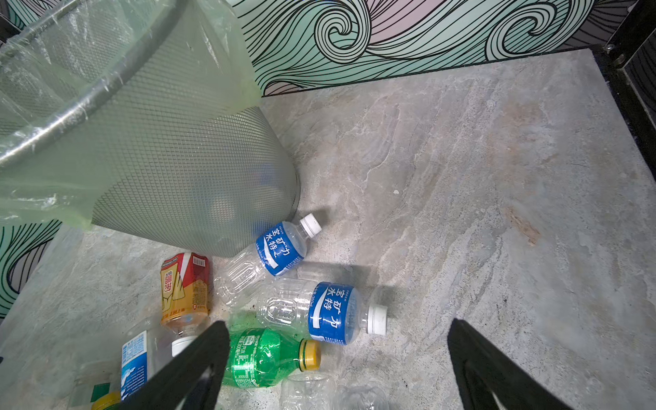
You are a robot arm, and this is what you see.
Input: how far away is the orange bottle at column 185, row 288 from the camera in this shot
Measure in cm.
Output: 34.0 cm
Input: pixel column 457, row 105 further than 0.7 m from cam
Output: no
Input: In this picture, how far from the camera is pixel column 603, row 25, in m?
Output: 0.386 m
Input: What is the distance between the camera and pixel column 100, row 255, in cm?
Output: 48.6 cm
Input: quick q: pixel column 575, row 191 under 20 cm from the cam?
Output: no
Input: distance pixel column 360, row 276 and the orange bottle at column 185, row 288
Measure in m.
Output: 0.259 m
